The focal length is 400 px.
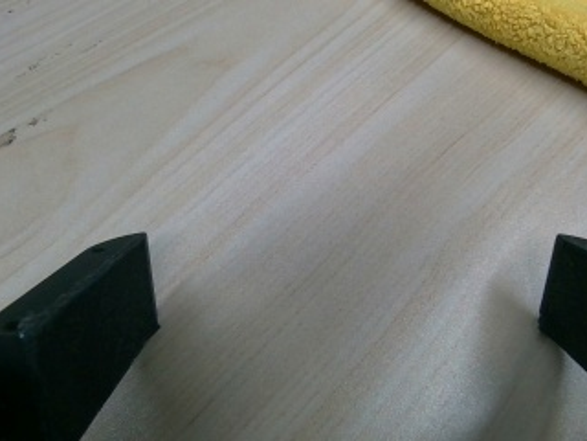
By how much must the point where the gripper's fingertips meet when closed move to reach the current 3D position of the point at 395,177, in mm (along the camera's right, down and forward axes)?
(14, -19, 1)

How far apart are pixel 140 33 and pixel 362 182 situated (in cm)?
9.9

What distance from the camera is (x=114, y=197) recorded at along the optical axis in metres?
0.11

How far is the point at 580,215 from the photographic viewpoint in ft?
0.34

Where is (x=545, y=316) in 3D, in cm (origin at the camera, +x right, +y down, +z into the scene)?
(5.9, 2.2, 8.9)

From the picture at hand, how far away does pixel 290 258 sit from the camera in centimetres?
10.3

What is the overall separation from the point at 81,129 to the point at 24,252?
4.1 cm

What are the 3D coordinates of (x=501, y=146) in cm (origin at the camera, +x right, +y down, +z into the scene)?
(6.3, -2.2, 11.7)

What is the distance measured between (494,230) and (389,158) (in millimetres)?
35

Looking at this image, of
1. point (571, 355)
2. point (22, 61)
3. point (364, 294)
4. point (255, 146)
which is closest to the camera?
point (571, 355)

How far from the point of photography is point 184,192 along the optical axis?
114mm

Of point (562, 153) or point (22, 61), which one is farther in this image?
point (22, 61)

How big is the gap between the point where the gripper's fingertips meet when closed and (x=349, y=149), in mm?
28

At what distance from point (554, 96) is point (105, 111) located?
0.476ft

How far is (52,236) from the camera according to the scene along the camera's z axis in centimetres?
10.9

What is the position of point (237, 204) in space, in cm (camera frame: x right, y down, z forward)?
(-1.5, -0.4, 11.1)

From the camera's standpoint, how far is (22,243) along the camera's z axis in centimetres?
10.9

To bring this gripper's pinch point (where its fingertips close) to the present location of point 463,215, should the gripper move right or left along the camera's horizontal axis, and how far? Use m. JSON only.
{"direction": "right", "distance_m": 0.031}

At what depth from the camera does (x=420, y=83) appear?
0.13 metres

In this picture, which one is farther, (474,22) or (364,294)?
(474,22)

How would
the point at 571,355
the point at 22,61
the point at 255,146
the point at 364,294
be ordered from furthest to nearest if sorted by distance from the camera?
1. the point at 22,61
2. the point at 255,146
3. the point at 364,294
4. the point at 571,355

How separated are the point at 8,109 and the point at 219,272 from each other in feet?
0.30

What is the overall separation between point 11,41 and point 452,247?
0.17 m

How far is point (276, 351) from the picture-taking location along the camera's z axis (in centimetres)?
9.3

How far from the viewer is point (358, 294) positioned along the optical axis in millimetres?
98

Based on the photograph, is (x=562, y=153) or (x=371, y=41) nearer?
(x=562, y=153)

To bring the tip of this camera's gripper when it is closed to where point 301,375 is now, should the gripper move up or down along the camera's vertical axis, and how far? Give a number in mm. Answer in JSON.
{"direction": "down", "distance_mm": 29}
